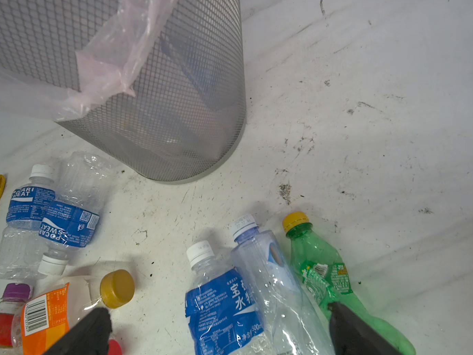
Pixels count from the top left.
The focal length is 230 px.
Query: How far is the green bottle located at x=317, y=264 laterally from where the fingertips are?
Result: Right 3.9 inches.
Query: How far is the yellow cap located at x=116, y=287 laterally from where the fingertips are?
Result: Left 4.6 inches.
Query: How far is the white cap located at x=201, y=251 laterally from where the fingertips are?
Result: Left 0.6 inches.
Query: How far is the blue-labelled bottle located at x=71, y=219 laterally from where the fingertips are?
Result: Left 7.5 inches.
